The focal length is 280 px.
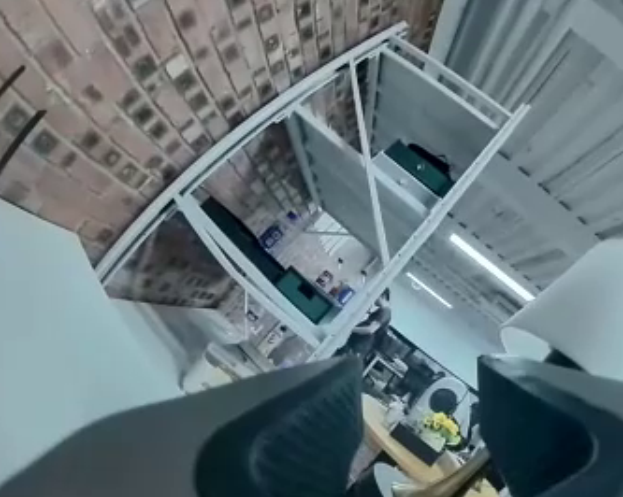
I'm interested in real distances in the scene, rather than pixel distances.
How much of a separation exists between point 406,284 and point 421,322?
0.58 m

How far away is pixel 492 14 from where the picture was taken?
3.891ft

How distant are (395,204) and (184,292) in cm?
106.0

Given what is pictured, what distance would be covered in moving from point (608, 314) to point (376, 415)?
1533mm

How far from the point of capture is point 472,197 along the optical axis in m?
2.99

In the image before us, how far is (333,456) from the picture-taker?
0.09 metres

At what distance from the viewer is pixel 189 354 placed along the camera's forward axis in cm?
107.2

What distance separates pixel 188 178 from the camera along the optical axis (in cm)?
82.0

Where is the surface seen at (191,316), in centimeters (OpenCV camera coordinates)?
(-56.4, 31.7, 137.5)

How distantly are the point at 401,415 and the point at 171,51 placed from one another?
177.4 cm

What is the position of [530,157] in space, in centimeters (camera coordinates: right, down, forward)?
(188.0, -79.4, 188.6)

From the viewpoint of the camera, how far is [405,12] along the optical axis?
35.40 inches

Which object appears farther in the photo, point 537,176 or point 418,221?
point 537,176

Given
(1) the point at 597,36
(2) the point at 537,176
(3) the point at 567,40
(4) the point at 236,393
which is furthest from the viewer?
(2) the point at 537,176

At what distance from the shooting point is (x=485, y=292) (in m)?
3.51

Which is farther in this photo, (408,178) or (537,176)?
(537,176)

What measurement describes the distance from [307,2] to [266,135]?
469 mm

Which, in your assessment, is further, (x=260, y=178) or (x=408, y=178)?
(x=260, y=178)

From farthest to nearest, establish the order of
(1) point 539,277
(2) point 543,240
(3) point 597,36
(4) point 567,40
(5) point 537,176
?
(1) point 539,277
(2) point 543,240
(5) point 537,176
(4) point 567,40
(3) point 597,36

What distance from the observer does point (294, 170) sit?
134.0 centimetres

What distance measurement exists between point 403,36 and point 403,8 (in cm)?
12.5

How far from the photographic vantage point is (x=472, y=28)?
4.591 ft

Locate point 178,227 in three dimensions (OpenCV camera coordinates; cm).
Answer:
(-47.0, -6.7, 103.1)
